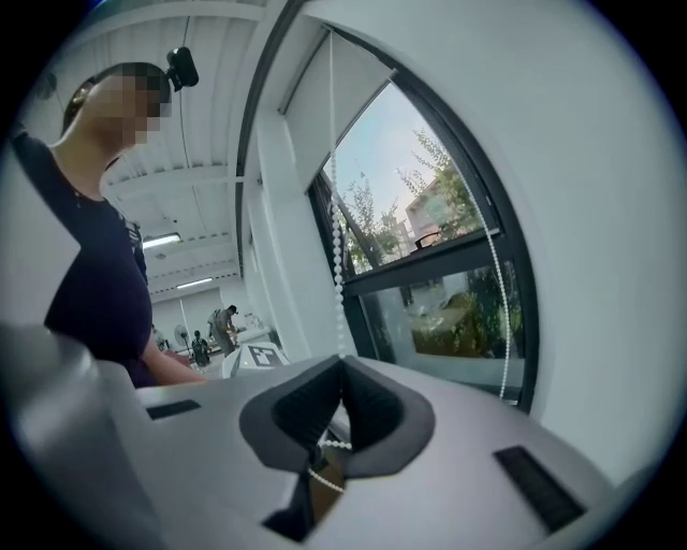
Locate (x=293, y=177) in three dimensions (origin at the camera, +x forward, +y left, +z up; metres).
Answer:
(0.842, 0.305, 0.585)

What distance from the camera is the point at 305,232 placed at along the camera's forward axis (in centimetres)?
81.2

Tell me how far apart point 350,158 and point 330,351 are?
3.311 feet

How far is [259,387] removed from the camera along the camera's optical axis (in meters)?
0.06

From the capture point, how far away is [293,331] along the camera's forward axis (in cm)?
149.1

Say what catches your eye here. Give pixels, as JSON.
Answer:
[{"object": "white roller blind", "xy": [360, 74]}]

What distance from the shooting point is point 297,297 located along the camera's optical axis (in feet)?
2.36

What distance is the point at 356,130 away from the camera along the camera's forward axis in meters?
0.65

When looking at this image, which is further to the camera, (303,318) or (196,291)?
(196,291)

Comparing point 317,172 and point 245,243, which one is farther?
point 245,243

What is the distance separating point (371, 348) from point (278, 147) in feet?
4.51

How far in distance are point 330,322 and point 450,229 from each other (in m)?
0.67

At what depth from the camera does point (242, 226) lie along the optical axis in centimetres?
254.1

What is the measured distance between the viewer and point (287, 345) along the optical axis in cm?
145.0

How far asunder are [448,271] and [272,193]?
863 mm

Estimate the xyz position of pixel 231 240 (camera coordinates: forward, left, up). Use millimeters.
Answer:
(2992, 2433, 787)

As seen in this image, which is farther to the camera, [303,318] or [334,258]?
[334,258]

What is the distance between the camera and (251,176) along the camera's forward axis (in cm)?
154.0
